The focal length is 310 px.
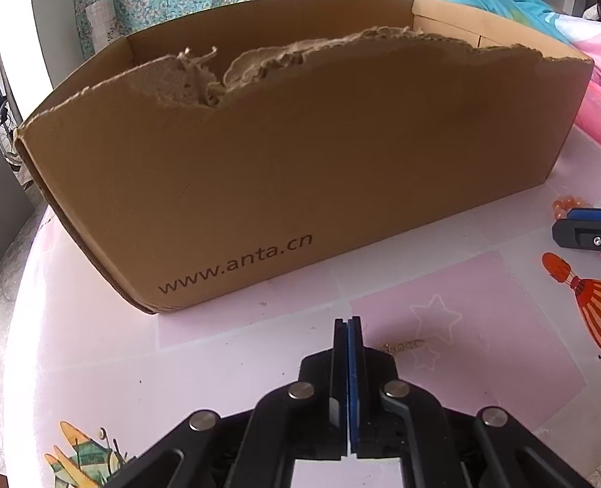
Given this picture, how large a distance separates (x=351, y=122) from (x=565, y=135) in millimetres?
179

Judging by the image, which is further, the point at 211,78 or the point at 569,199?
the point at 569,199

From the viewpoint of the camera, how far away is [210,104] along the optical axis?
0.08 meters

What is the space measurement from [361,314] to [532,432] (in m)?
0.10

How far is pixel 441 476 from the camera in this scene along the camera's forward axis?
0.04 metres

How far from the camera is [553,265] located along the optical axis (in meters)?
0.14

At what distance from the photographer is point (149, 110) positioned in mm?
77

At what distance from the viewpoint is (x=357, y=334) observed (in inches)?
3.98

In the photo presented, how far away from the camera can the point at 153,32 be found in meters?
0.20

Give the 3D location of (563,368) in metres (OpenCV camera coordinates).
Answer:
(0.127, 0.062, 0.103)

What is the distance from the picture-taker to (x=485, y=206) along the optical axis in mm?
179

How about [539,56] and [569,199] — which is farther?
[569,199]

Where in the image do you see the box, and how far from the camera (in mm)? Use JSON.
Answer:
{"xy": [291, 157], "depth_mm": 108}

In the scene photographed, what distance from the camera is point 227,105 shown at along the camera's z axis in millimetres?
85

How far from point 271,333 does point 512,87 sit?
164 millimetres

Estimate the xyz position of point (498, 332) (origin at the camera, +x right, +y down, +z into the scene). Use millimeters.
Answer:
(95, 43, 123)

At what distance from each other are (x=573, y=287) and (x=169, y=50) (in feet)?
1.18

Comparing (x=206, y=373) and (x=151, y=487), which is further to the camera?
(x=206, y=373)

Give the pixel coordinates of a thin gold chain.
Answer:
(405, 347)
